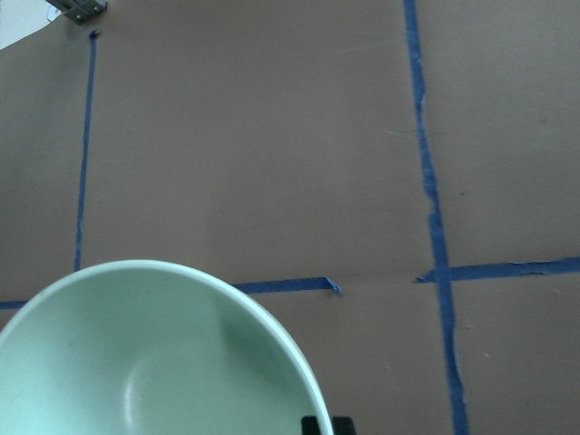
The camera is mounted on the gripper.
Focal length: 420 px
(1) Please report the distance between the lens and the surface at [562, 282].
1: 12.4 centimeters
2: 2.6 centimeters
3: 5.6 centimeters
4: 27.3 centimeters
Solution: 4
(2) Given the surface at [481, 208] and the surface at [151, 394], return the one farther from the camera.
1: the surface at [481, 208]
2: the surface at [151, 394]
Solution: 1
(3) Which one is less deep in the scene, the surface at [315, 31] or the surface at [17, 179]?
1: the surface at [17, 179]
2: the surface at [315, 31]
Solution: 2
(4) So how far is the surface at [481, 208] from the surface at [17, 179]?
1: 123.0 centimeters
2: 84.0 centimeters
3: 57.4 centimeters
4: 39.2 centimeters
Solution: 3
(5) Which has the larger distance to the camera, the surface at [149, 297] or the surface at [534, 194]?
1: the surface at [534, 194]
2: the surface at [149, 297]
Solution: 1
